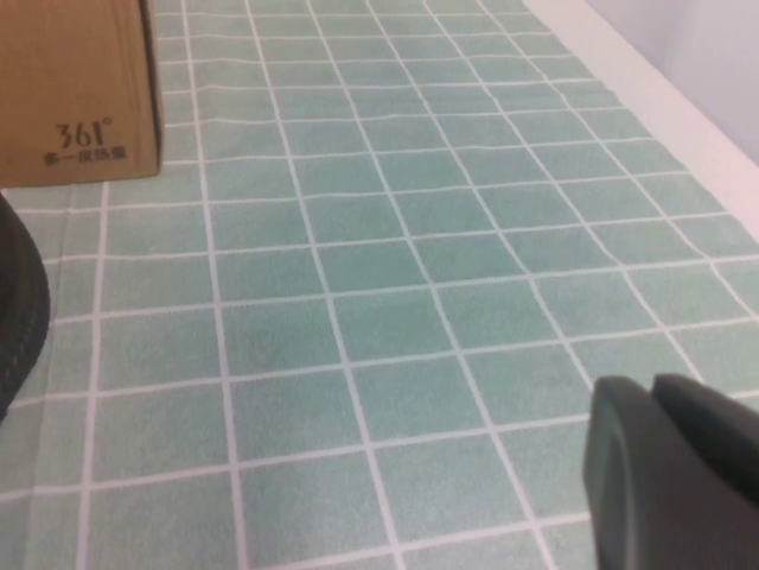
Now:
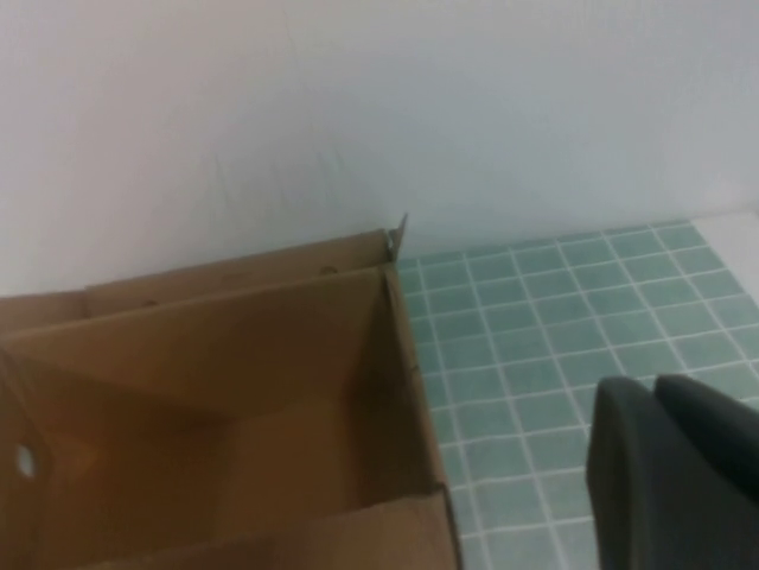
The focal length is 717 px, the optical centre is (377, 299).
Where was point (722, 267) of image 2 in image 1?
out of view
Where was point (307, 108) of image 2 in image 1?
out of view
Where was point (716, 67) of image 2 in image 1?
out of view
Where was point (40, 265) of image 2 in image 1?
out of view
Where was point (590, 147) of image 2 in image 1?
out of view
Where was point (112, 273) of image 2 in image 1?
out of view
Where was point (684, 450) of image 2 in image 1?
on the gripper
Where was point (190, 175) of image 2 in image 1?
out of view
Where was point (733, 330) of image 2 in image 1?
out of view
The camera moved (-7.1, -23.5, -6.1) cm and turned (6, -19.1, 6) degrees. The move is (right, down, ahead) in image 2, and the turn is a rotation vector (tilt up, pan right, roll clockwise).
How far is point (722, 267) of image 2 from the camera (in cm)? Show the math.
In image 1: out of view, so can't triangulate
Estimated depth ≈ 57.8 cm
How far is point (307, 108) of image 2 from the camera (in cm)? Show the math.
In image 1: out of view, so can't triangulate
Estimated depth ≈ 55.0 cm
